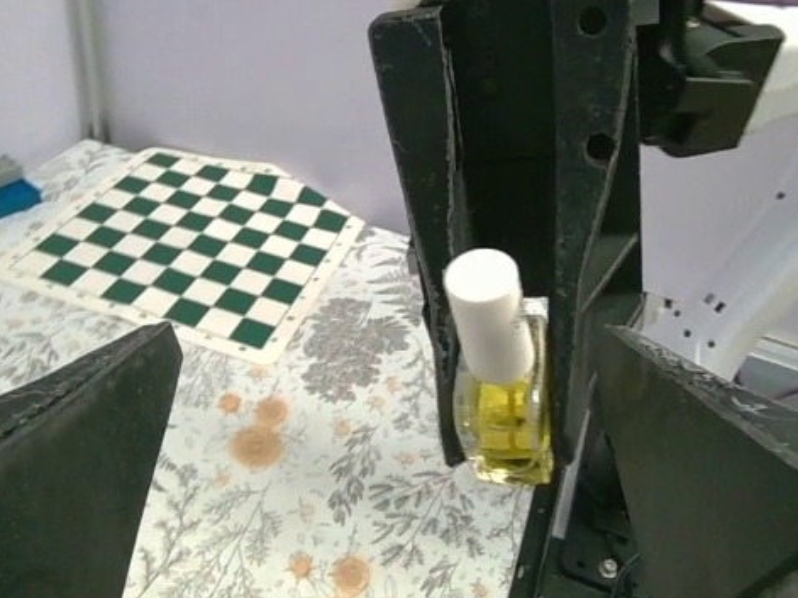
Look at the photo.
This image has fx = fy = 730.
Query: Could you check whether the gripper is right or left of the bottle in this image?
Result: left
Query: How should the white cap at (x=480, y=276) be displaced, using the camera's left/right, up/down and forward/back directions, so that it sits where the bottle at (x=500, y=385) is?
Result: 0.7 centimetres right / 2.6 centimetres down / 1.5 centimetres forward
